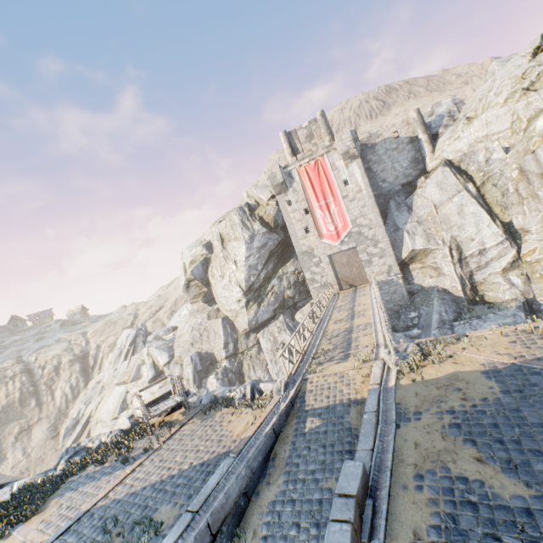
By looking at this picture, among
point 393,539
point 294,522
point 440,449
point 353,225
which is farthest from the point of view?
point 353,225

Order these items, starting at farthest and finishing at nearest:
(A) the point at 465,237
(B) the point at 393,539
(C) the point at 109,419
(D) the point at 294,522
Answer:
1. (C) the point at 109,419
2. (A) the point at 465,237
3. (D) the point at 294,522
4. (B) the point at 393,539

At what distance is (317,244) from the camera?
28438 mm

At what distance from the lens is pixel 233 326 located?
3344 centimetres

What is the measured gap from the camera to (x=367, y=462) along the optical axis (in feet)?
19.4

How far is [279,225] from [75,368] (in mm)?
42813

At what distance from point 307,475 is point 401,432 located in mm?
2755

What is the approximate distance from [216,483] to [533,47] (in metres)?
37.4

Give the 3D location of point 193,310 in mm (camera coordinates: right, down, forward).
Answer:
(-11373, 5594, 39344)

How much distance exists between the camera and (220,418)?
34.6 feet

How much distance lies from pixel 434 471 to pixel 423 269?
23.4 meters

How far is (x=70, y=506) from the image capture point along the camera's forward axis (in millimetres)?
8398

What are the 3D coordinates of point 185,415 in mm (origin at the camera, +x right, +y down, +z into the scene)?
(-3801, 6348, 11984)

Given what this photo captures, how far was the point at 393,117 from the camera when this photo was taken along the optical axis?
68.4 m

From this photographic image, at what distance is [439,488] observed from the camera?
499 cm

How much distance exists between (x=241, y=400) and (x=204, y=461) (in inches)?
120

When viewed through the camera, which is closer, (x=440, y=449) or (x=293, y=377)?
(x=440, y=449)

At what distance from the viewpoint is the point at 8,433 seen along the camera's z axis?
35.3 metres

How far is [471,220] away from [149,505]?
27.0m

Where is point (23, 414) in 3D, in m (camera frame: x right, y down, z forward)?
(-34.79, 20.04, 38.06)

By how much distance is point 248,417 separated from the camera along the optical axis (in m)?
9.86

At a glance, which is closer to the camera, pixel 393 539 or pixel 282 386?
pixel 393 539
